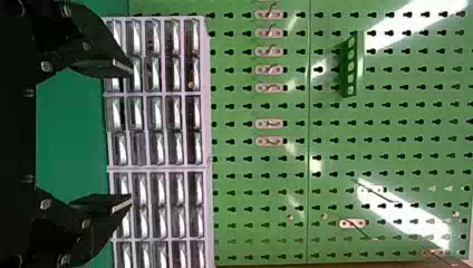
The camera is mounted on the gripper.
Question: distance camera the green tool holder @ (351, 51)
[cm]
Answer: 72.4

